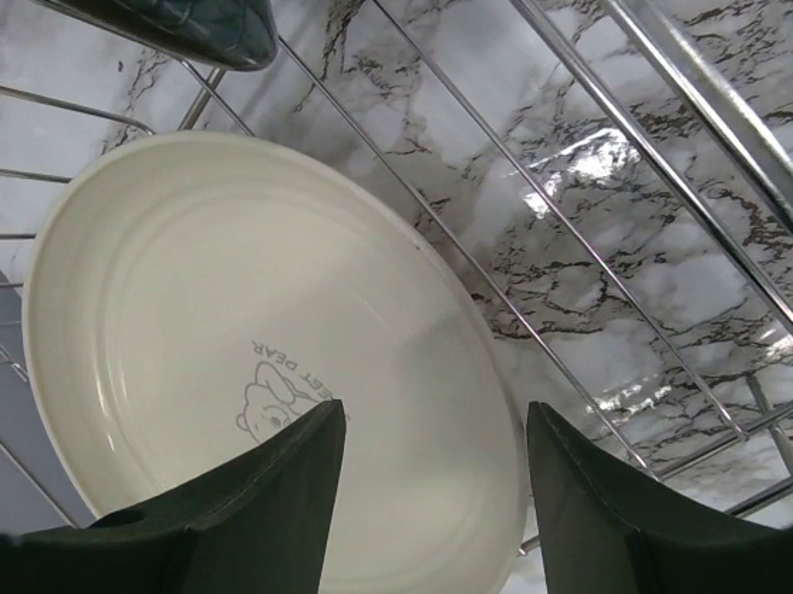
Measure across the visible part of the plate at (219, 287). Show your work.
Physical span ≈ 19.3 cm
Edges: (44, 229), (519, 544)
Span in the image = √((519 - 44)² + (544 - 229)²) = 570 px
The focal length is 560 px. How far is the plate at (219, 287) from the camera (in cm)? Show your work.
Depth = focal length × physical span / span in the image = 560 × 19.3 / 570 = 19.0 cm
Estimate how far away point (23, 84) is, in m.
0.24
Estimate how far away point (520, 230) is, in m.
0.19
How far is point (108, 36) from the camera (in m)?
0.22
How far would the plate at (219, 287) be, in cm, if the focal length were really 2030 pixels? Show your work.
Depth = focal length × physical span / span in the image = 2030 × 19.3 / 570 = 68.7 cm
